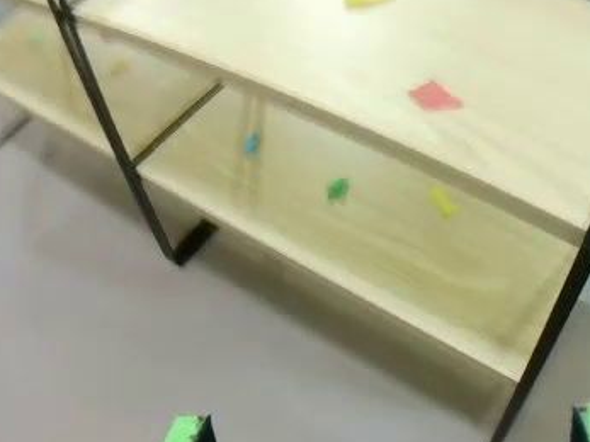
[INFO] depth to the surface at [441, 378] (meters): 0.57
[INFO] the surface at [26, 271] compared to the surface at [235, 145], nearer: surface at [235, 145]
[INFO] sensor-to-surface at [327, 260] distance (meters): 0.49
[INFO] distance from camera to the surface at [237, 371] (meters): 0.61
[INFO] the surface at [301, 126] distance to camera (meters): 0.58
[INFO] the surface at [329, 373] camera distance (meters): 0.59
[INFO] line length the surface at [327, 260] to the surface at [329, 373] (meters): 0.16
